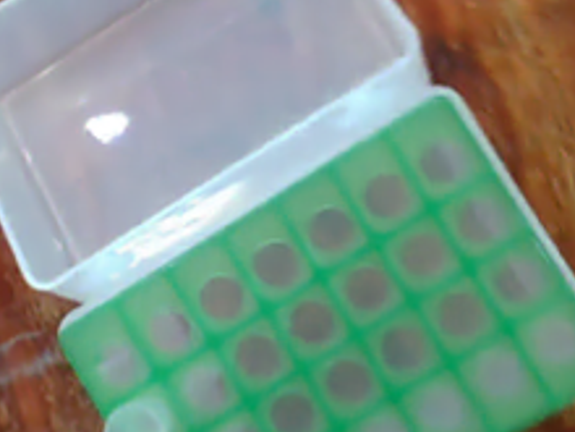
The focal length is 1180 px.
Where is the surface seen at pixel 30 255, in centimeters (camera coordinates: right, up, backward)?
(-7.4, -1.1, -34.0)

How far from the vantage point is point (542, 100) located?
16.81 inches

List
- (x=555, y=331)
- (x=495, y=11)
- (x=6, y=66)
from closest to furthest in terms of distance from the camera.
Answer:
(x=555, y=331)
(x=6, y=66)
(x=495, y=11)

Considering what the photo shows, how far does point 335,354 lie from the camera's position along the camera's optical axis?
30.1cm

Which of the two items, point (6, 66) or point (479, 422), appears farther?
point (6, 66)

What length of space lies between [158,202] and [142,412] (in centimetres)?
10.4

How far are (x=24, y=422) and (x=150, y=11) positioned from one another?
167 millimetres

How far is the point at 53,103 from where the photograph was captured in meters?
0.386

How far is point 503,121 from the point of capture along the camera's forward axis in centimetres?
42.9

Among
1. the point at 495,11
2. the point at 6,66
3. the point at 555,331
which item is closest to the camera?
the point at 555,331

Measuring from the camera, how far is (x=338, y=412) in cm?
30.2

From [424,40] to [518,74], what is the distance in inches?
1.42

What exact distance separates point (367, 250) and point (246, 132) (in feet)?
0.317

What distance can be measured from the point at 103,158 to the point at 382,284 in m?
0.125

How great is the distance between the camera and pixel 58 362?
1.459 ft

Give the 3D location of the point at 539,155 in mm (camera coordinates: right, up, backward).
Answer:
(91, 22, -428)

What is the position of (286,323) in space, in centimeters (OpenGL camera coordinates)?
(0.0, -2.7, -30.2)

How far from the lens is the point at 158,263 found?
0.308 meters

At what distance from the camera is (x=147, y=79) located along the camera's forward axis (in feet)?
1.262

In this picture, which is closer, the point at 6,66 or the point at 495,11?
the point at 6,66

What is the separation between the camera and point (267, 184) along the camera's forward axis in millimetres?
311

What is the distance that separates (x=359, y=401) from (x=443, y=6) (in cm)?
18.2

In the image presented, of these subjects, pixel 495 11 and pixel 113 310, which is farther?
pixel 495 11
